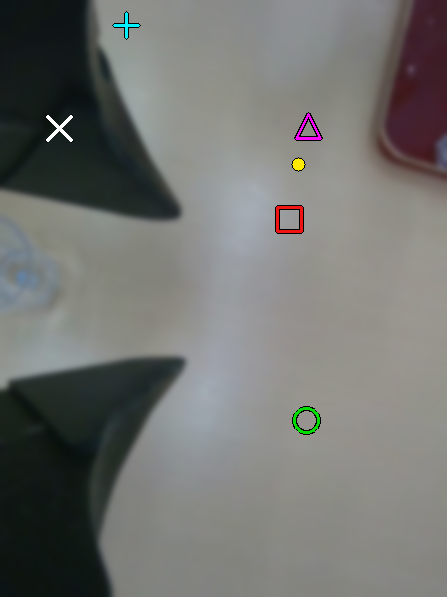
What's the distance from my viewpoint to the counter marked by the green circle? approx. 29.6 centimetres
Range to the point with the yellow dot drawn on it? approx. 31.2 centimetres
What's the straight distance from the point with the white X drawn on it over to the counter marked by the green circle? approx. 27.8 centimetres
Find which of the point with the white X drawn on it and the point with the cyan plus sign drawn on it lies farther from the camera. the point with the cyan plus sign drawn on it
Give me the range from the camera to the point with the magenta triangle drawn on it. approx. 31.5 centimetres
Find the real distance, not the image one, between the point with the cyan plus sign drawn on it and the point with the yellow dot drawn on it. approx. 19.0 centimetres
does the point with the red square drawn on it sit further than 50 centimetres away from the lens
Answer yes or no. no
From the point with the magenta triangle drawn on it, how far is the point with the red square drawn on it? approx. 8.5 centimetres
